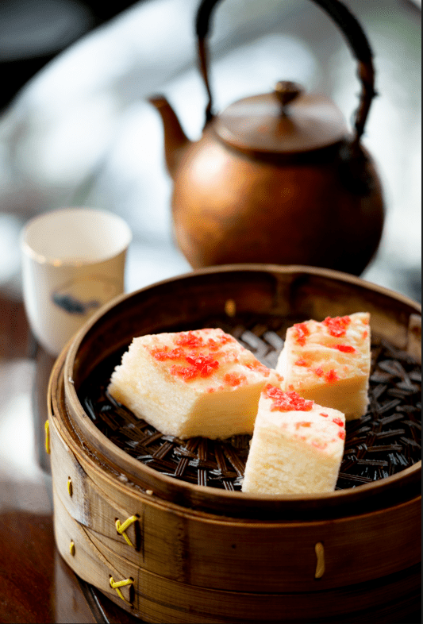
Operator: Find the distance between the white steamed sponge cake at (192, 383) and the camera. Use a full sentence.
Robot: From the lens, the white steamed sponge cake at (192, 383) is about 0.456 meters away.
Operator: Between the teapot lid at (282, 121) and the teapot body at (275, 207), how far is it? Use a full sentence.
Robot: The 3D distance between the teapot body at (275, 207) and the teapot lid at (282, 121) comes to 0.049 meters.
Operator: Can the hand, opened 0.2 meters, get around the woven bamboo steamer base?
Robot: Yep
